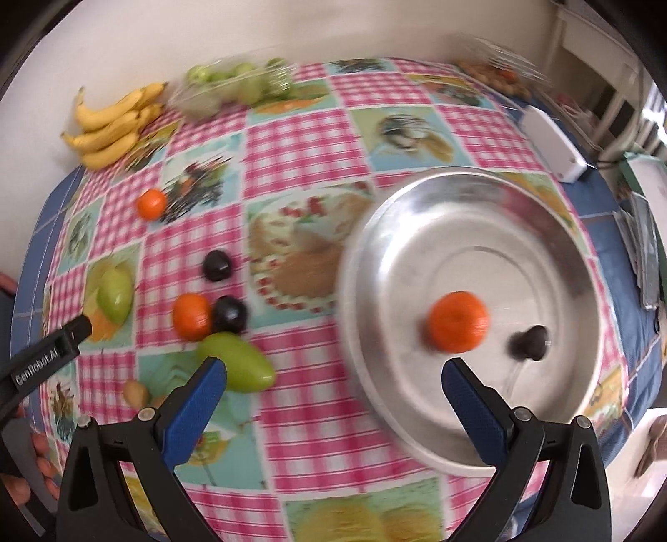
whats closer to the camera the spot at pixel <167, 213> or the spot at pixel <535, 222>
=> the spot at pixel <535, 222>
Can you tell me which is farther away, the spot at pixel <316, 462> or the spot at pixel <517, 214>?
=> the spot at pixel <517, 214>
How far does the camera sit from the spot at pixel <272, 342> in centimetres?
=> about 17.7 cm
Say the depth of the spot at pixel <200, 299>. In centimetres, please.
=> about 16.6 cm
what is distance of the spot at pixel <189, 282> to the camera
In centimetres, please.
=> about 19.9 cm
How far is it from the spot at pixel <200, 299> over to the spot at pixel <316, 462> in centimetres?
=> about 14.0 cm
